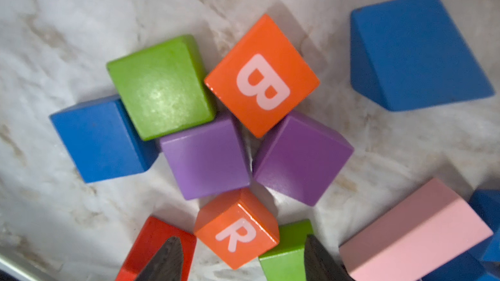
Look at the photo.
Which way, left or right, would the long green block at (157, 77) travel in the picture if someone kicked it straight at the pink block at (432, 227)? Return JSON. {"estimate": "right"}
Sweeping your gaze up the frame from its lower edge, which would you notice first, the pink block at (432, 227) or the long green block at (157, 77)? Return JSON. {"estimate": "the pink block"}
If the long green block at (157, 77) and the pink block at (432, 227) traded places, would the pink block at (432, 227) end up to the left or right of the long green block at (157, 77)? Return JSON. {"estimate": "left"}
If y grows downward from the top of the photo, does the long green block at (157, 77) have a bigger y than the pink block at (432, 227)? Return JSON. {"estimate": "no"}
